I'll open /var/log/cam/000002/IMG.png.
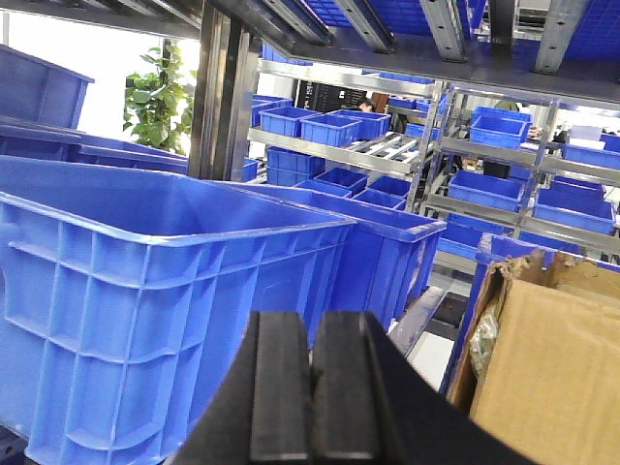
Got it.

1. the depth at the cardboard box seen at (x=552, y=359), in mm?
293
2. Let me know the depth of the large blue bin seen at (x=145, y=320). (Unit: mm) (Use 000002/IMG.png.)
292
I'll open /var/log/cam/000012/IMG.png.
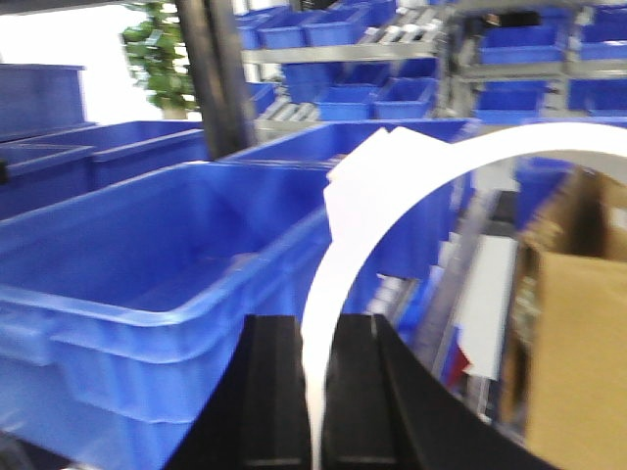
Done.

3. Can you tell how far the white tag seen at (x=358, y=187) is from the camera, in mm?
122
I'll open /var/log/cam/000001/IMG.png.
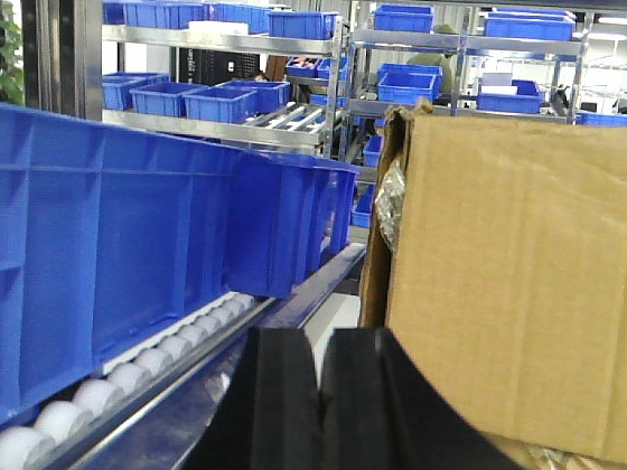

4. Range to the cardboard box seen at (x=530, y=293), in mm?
268
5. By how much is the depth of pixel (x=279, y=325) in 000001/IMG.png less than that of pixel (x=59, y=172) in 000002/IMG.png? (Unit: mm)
81
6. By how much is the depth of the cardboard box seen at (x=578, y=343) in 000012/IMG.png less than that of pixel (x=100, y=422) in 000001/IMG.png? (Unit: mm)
45
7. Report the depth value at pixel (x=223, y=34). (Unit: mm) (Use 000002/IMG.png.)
925
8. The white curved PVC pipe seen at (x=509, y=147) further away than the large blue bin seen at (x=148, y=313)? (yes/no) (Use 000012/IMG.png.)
no
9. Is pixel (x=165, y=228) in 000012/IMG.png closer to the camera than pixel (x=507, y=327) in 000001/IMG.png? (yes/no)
no
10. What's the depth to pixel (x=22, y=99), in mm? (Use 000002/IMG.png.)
1101
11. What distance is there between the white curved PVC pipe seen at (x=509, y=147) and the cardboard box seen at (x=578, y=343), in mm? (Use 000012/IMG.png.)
236
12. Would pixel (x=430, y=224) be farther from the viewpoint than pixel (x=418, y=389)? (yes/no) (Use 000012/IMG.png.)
yes
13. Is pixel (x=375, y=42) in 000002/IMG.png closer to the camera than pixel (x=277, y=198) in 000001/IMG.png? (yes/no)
no
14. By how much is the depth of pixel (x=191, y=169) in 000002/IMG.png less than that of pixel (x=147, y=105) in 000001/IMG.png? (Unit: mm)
1353
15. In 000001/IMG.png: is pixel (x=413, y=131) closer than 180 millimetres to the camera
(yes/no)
no
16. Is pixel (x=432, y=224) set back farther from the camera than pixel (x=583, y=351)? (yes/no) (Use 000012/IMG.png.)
yes
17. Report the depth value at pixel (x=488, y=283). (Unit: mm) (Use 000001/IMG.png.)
273
